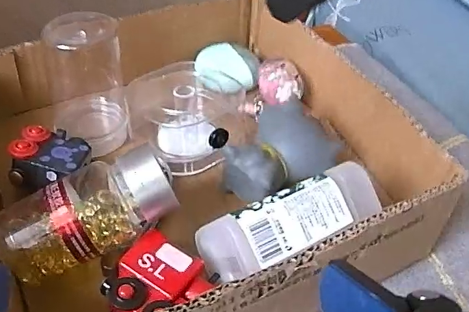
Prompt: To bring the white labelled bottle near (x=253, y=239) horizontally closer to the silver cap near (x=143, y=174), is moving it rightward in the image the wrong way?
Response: Yes.

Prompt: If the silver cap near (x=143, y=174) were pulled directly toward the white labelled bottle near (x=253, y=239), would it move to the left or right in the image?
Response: Right.

